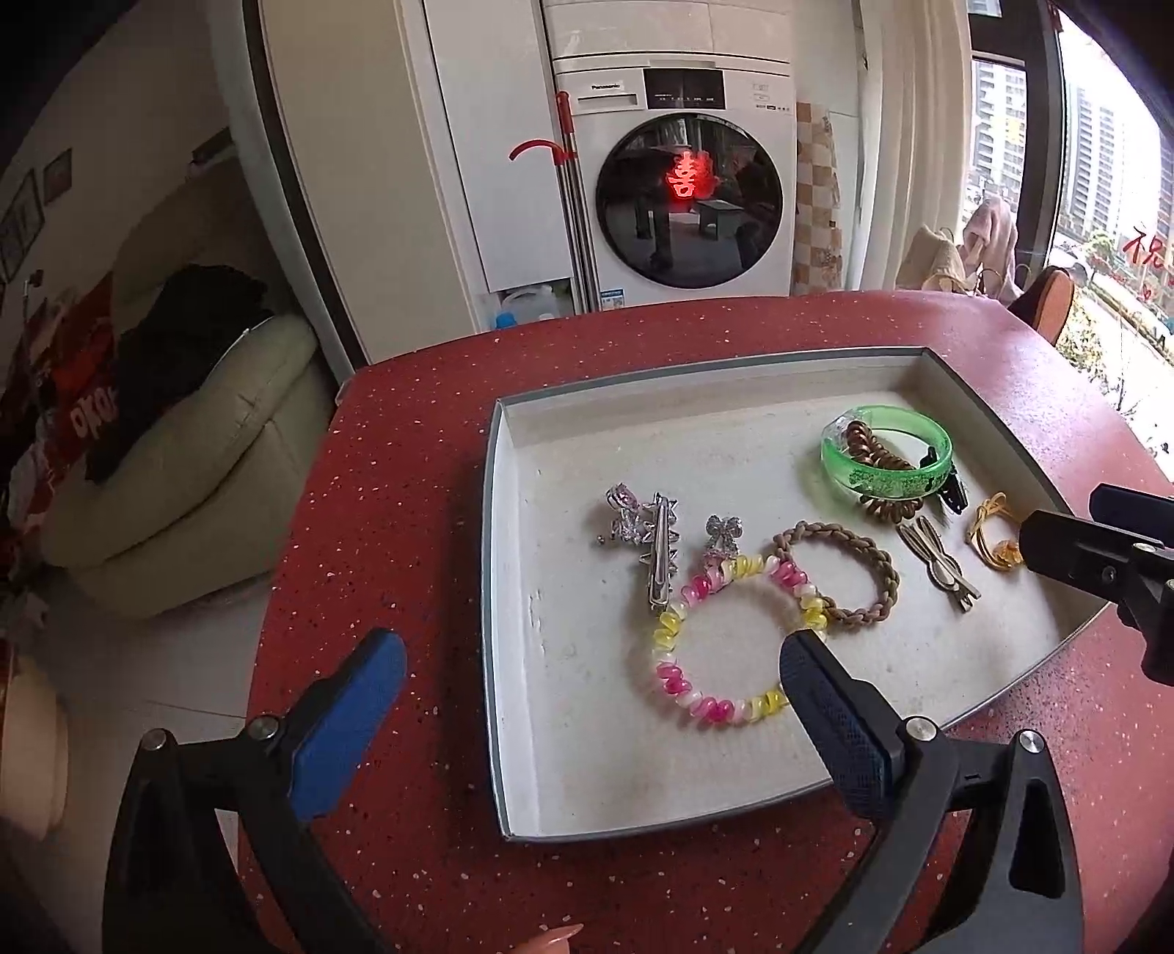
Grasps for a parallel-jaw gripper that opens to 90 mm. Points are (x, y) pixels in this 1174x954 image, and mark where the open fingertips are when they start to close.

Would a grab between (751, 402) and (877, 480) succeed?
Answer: No

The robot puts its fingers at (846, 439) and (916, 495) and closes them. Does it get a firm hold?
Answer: No

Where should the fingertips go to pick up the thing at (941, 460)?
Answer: [[811, 431], [950, 499]]

